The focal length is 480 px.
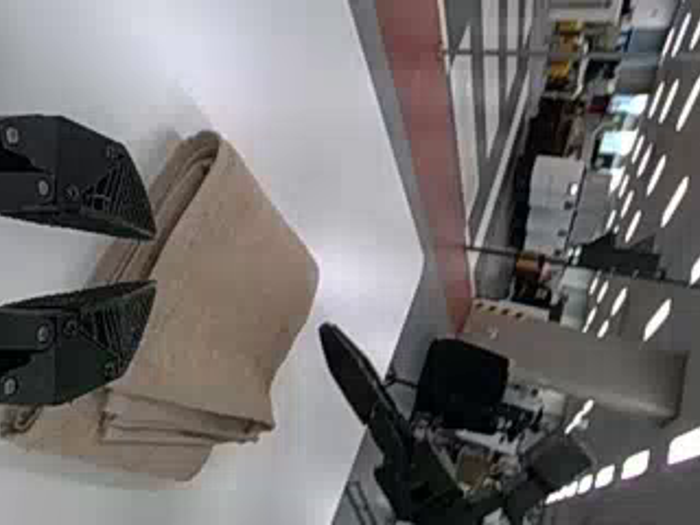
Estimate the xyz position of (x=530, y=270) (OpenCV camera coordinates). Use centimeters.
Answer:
(325.2, 13.8, 884.6)

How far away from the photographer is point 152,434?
305 millimetres

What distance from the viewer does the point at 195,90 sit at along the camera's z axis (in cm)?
31.2

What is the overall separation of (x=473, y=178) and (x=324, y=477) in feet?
15.856

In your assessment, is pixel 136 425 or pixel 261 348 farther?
pixel 261 348

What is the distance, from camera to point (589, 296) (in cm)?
878.6

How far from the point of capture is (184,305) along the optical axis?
0.989 ft

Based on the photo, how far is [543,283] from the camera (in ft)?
28.971

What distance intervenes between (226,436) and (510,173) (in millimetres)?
7562

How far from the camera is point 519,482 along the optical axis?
1.245 ft

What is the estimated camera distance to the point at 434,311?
4.859 metres

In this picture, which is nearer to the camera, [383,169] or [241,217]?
[241,217]

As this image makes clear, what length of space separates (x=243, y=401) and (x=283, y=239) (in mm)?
127

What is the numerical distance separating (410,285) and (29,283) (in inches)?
27.47

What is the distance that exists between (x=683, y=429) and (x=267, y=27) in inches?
252.14

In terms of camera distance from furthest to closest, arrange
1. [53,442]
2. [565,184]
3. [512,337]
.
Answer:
1. [565,184]
2. [512,337]
3. [53,442]

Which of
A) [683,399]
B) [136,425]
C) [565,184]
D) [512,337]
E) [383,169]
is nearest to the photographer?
[136,425]

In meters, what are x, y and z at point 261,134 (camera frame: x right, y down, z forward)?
(-0.074, -0.106, 0.387)

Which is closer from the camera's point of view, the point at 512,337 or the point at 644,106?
the point at 512,337

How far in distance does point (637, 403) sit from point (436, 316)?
2.847 metres

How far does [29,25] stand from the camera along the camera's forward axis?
0.684 feet

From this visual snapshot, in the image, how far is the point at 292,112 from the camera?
422 mm

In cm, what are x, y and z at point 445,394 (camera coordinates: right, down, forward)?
(84.9, 119.6, 435.4)
